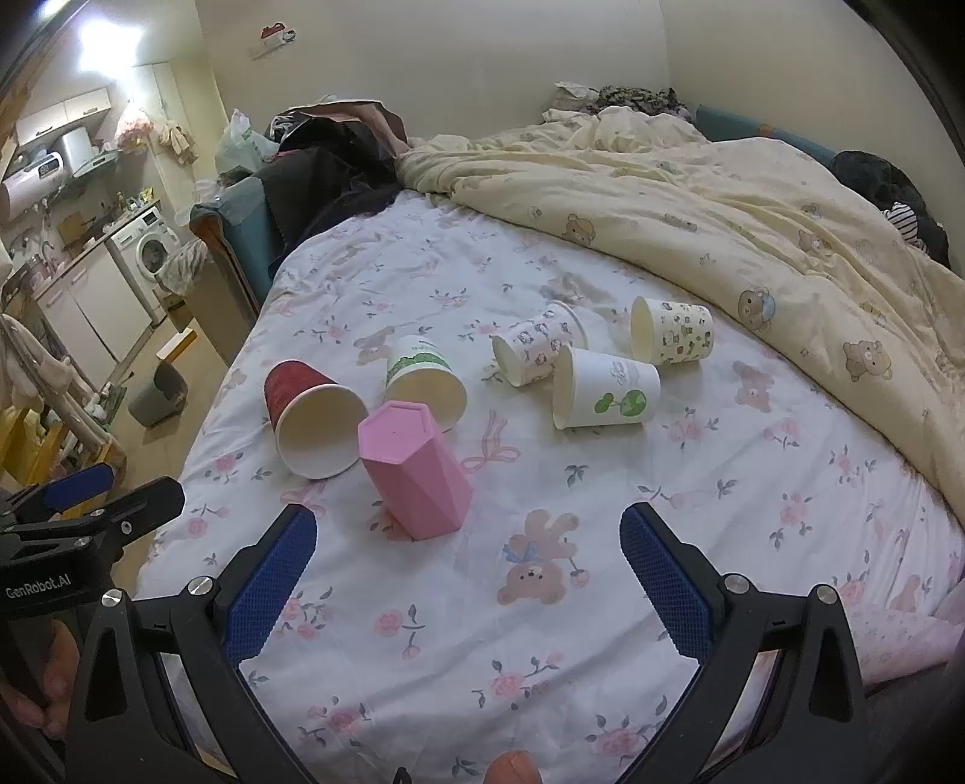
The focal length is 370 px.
Looking at this photo, what's the depth of the cream quilt near (748, 224)? Round it.
Answer:
about 41 cm
Ignore everything else; how wide is the pink cup near (414, 469)? Round it.
Answer:
about 5 cm
which is deeper the pink cup near (414, 469) or the red cup near (316, 415)
Answer:
the red cup
Length of the straight line joining the pink cup near (414, 469) and the cream quilt near (748, 224)? Round it.
Answer:
about 61 cm
